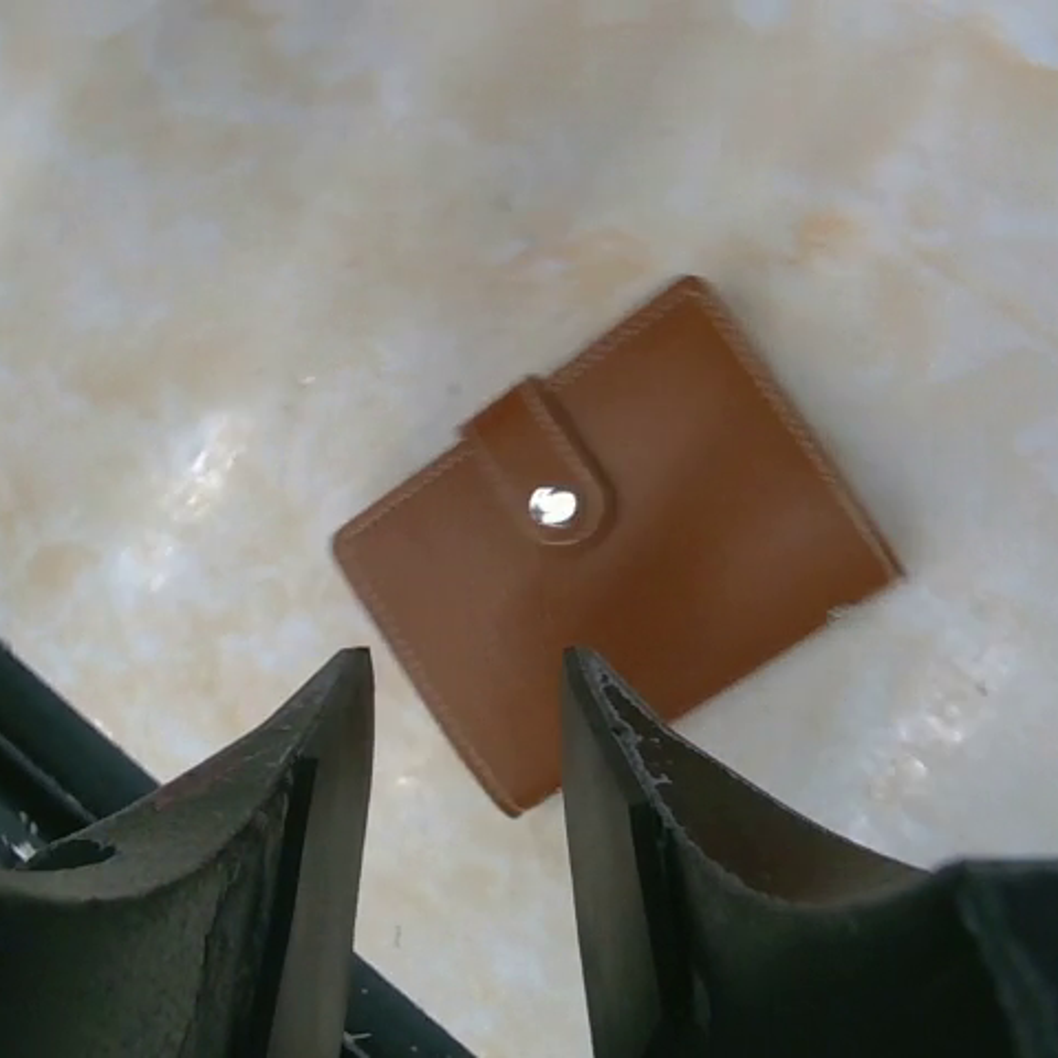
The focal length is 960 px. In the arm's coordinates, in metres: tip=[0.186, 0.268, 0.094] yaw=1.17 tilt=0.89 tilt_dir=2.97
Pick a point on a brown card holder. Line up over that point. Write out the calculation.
Brown card holder: pixel (631, 523)
Where the gripper would land: (550, 624)
Gap right in the image: about 0.018 m
Gap up in the image: about 0.022 m
Image right, in the arm's axes = (cos(yaw), sin(yaw)) = (cos(1.17), sin(1.17)) = (0.390, 0.921)
Image up, in the arm's axes = (-sin(yaw), cos(yaw)) = (-0.921, 0.390)
Move = gap right * image right + gap up * image up = 0.018 * (0.390, 0.921) + 0.022 * (-0.921, 0.390) = (-0.013, 0.025) m
Goal = tip + move = (0.186, 0.268) + (-0.013, 0.025) = (0.173, 0.293) m
Distance to move = sqrt((-0.013)^2 + 0.025^2) = 0.028 m
Lined up before the move (within 0.02 m)? 0.028 >= 0.02, so no
